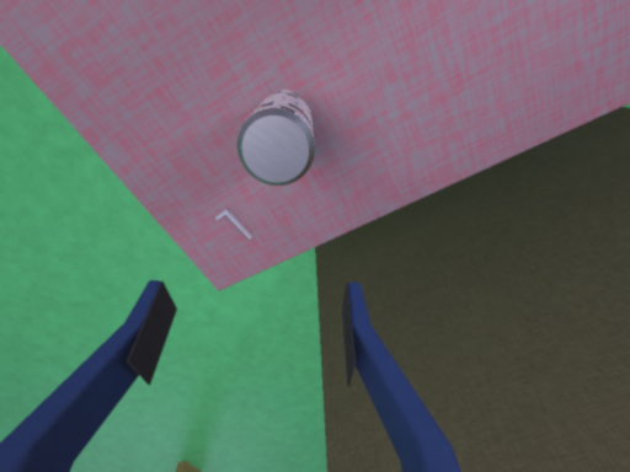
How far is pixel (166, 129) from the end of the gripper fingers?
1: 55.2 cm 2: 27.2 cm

2

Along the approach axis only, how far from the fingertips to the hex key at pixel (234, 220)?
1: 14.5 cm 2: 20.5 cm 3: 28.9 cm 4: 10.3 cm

2

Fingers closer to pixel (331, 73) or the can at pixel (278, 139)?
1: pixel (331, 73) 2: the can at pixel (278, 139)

2

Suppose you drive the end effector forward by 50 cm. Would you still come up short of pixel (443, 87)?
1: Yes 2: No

2

